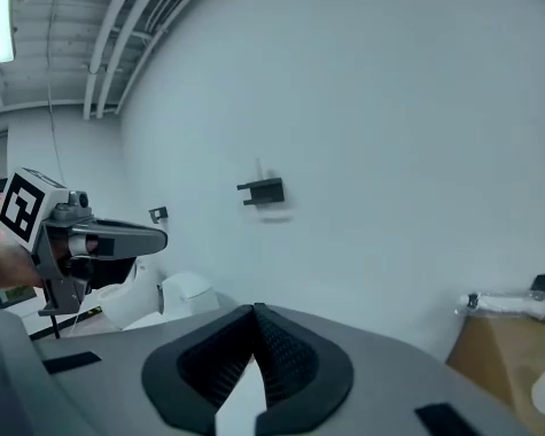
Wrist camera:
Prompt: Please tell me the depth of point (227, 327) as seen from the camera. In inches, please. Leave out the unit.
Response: 3.0

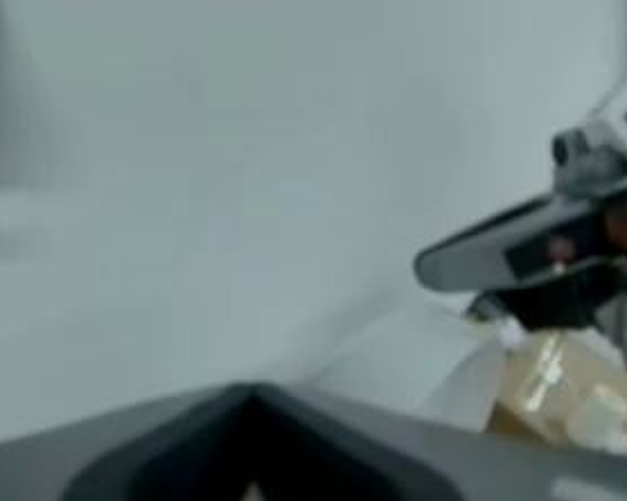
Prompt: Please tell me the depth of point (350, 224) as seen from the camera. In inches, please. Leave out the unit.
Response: 16.0

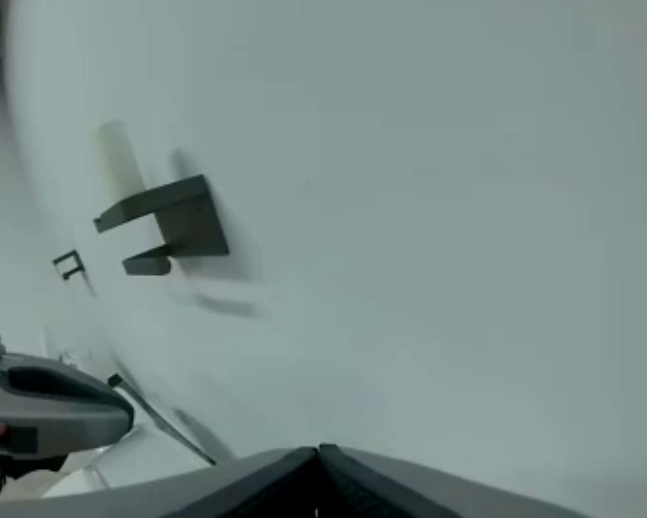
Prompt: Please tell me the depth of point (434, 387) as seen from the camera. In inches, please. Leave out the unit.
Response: 9.3

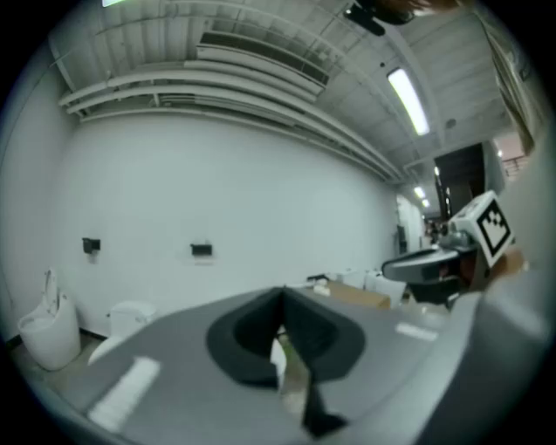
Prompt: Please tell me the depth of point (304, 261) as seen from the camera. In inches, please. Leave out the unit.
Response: 57.0

